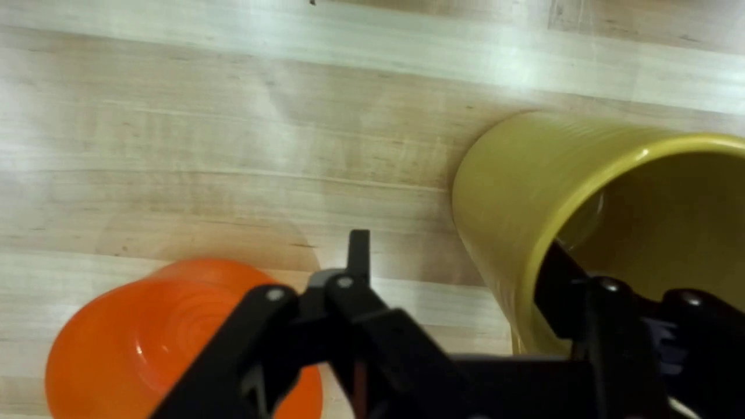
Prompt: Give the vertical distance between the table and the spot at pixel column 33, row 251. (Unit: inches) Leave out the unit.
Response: 0.0

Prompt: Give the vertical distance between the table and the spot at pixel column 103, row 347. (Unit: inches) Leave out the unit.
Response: 1.3

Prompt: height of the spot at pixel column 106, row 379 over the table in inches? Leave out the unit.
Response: 1.2

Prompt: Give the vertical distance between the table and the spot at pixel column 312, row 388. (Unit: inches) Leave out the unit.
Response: 2.0

